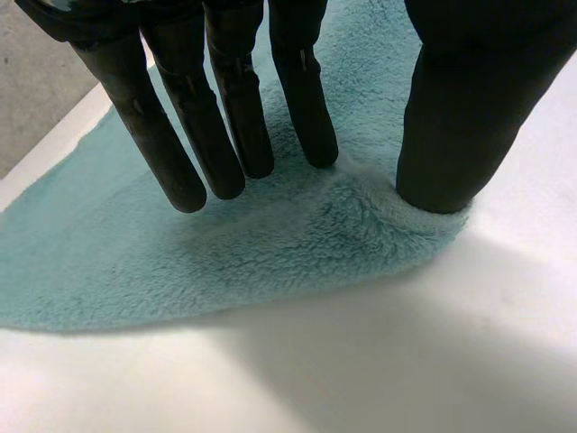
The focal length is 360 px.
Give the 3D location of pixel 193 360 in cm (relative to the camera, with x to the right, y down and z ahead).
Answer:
(-3.9, 5.8, 14.5)

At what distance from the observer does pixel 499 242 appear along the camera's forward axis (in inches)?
4.60

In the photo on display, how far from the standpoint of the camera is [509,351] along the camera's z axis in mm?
99

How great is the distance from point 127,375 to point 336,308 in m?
0.103

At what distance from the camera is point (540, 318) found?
0.331 ft

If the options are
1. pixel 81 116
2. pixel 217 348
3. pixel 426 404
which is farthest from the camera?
pixel 81 116

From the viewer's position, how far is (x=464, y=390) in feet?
0.320

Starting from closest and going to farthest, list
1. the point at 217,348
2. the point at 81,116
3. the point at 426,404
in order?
the point at 426,404 → the point at 217,348 → the point at 81,116

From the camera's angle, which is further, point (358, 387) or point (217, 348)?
point (217, 348)

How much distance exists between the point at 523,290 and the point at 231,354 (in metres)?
0.103

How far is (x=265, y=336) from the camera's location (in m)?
0.134

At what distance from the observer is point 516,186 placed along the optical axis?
125 millimetres

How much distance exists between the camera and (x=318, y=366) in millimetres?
119

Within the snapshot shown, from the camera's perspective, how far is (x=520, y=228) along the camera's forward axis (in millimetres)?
116

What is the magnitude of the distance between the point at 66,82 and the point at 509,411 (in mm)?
697

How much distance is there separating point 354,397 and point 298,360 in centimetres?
2.3

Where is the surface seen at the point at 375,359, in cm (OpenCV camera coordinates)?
(2.7, 4.4, 11.2)

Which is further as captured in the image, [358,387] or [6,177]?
[6,177]

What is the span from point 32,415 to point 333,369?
0.549ft

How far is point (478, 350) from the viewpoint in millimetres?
102

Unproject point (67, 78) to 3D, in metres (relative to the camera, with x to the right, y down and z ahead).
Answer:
(-0.363, -0.231, 0.573)

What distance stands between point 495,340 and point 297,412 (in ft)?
0.212

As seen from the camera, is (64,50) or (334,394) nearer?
(334,394)
